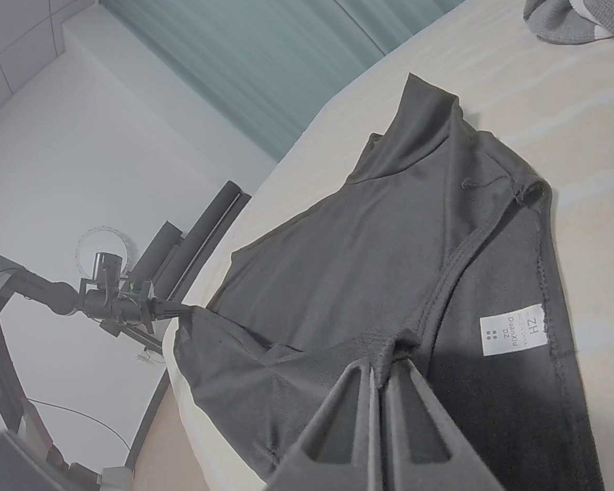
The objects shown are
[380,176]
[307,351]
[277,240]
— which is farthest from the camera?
[277,240]

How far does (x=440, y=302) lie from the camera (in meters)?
0.14

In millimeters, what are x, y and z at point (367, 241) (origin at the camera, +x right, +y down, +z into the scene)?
(54, -3, 240)

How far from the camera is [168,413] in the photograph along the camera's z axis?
2.06 m

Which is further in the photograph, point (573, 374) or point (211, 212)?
point (211, 212)

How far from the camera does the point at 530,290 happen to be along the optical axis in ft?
0.33

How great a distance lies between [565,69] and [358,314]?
0.28 metres

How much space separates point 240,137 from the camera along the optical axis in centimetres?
256.0

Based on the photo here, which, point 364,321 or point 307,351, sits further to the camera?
point 307,351

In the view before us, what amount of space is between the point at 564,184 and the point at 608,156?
3.3cm

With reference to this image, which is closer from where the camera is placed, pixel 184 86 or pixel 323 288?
pixel 323 288

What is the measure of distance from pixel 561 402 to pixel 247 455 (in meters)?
0.21

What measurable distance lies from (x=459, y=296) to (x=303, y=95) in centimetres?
212.8

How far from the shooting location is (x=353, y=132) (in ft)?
1.76

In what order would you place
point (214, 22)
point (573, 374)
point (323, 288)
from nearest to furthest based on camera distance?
point (573, 374) < point (323, 288) < point (214, 22)

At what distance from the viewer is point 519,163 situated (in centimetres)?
13.3

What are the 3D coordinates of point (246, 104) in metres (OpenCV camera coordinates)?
(-0.588, -1.242, 2.283)

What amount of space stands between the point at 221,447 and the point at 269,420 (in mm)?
92

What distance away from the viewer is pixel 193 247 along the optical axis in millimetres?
2315

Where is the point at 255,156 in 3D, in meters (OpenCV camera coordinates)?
(-0.535, -0.870, 2.660)

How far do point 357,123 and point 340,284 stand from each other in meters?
0.45

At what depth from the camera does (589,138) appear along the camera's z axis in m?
0.10

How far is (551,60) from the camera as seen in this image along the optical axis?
154 mm
